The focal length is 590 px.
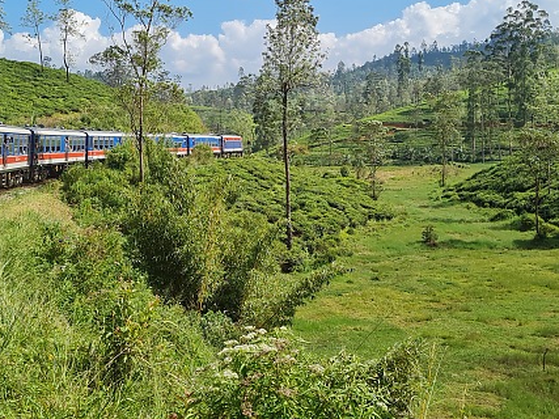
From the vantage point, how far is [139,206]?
14.4 m

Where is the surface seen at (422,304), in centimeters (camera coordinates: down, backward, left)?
(317, -2023, -483)

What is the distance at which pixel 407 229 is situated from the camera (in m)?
34.3

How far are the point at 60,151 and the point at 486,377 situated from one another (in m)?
26.5

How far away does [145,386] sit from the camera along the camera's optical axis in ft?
25.2

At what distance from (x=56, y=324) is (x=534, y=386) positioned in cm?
1021

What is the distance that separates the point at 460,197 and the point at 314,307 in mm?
30283

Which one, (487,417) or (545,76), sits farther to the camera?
(545,76)

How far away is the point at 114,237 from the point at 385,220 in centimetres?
2613

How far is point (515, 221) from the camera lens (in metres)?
36.2

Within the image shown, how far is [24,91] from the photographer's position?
64.0 metres

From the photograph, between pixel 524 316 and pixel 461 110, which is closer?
pixel 524 316

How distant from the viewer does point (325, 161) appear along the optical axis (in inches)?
2740

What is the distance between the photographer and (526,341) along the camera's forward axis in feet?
53.9

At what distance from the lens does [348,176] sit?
51.0m

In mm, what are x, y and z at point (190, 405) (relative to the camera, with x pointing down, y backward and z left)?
(1453, -4519, 665)

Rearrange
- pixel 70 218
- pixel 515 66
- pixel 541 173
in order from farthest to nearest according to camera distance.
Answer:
pixel 515 66
pixel 541 173
pixel 70 218

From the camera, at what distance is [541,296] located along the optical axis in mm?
21241

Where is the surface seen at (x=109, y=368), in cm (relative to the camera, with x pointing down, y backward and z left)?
(211, -805, 228)

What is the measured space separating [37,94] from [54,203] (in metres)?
46.9

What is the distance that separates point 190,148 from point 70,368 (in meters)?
36.0

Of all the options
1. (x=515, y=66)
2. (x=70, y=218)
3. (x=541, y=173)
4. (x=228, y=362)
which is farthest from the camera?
(x=515, y=66)

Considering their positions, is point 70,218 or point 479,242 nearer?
point 70,218
